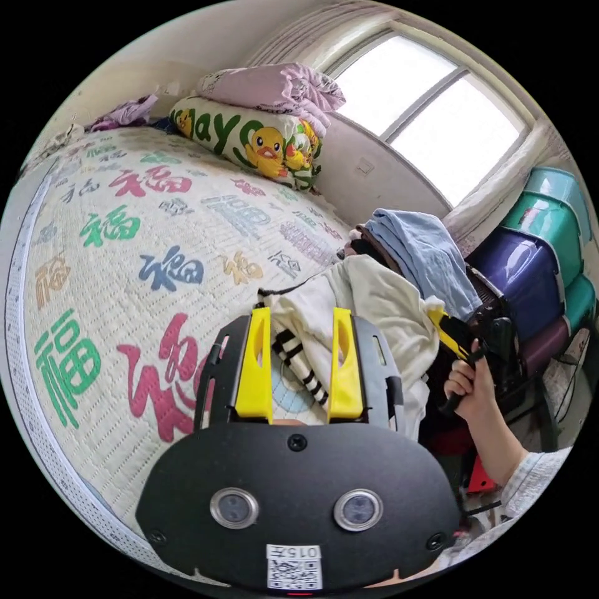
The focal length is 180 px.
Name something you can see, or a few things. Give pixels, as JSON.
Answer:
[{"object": "duck-print pillow", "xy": [249, 140]}, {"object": "quilted bedspread", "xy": [143, 249]}, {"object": "beige long sleeve", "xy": [380, 306]}]

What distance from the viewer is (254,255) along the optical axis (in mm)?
397

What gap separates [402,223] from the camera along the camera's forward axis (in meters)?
0.531

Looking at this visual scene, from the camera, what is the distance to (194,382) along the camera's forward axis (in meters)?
0.190

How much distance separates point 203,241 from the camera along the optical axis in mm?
332

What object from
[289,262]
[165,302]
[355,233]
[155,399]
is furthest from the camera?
[355,233]

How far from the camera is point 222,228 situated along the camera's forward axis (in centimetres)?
39.3

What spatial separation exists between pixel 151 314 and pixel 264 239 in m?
0.353

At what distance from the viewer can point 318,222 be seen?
34.68 inches

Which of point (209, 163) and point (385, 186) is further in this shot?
point (385, 186)

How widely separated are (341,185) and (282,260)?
4.515 ft

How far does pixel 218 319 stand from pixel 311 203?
1091mm

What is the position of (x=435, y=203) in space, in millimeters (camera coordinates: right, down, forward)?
(1118, -847, 1042)

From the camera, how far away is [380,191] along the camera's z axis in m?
1.226

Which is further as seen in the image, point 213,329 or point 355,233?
point 355,233

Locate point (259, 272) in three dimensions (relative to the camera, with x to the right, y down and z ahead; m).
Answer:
(-0.090, -0.070, 0.371)

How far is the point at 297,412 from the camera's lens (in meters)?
0.246

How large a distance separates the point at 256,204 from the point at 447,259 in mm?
730
